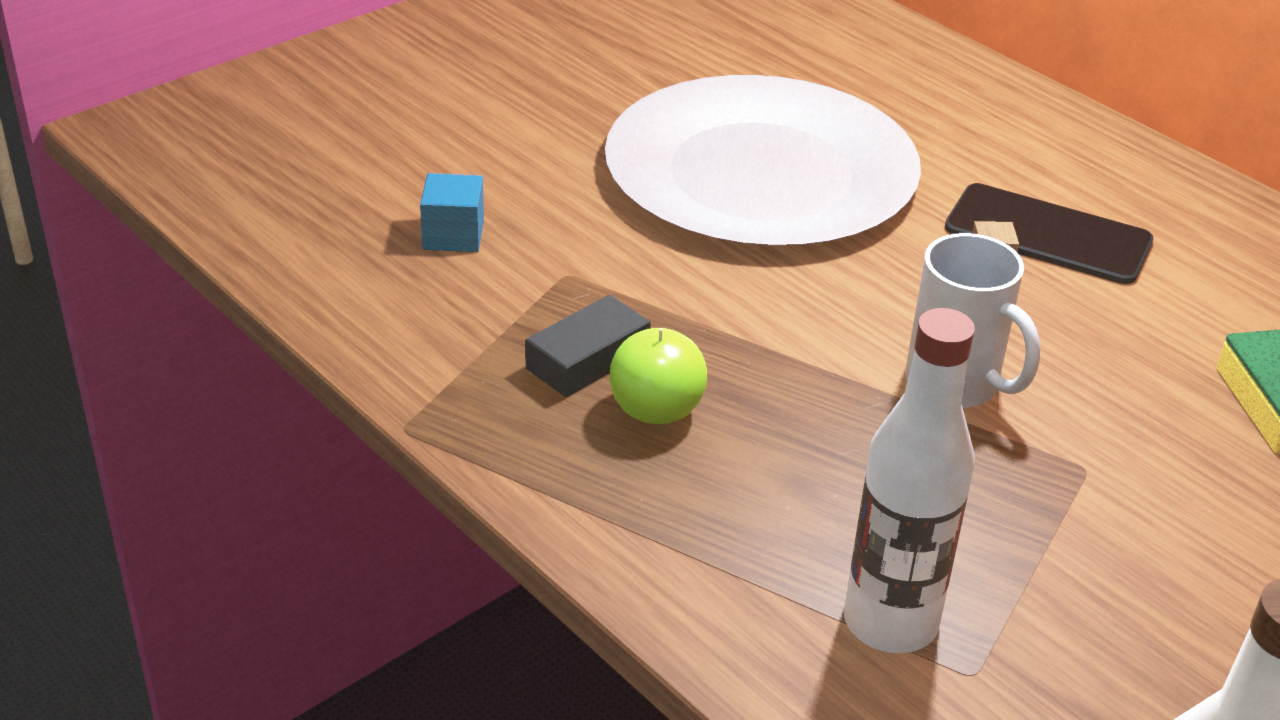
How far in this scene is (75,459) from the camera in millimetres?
2492

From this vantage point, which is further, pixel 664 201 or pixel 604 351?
pixel 664 201

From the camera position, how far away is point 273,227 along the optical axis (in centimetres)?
136.8

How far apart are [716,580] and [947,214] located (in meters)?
0.473

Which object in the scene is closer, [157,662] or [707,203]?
[707,203]

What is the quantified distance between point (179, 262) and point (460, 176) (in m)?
0.233

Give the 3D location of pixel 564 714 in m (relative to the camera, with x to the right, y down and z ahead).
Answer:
(-0.096, 0.450, 2.158)

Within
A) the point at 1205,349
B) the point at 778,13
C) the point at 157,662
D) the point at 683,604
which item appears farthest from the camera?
the point at 157,662

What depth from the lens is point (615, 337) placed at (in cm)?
122.4

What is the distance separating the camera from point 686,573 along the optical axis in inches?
42.75

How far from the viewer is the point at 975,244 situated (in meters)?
1.212

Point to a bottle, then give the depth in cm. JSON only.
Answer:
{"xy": [914, 496], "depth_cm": 95.7}

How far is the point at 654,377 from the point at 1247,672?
0.537m

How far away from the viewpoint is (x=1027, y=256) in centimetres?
137.3

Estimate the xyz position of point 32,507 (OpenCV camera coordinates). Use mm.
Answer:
(-863, 209, 2412)

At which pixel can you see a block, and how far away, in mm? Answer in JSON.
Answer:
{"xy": [582, 345], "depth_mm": 1216}

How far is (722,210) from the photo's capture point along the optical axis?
1.402 m

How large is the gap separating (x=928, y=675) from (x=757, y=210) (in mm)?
497

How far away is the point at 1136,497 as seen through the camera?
115.6cm
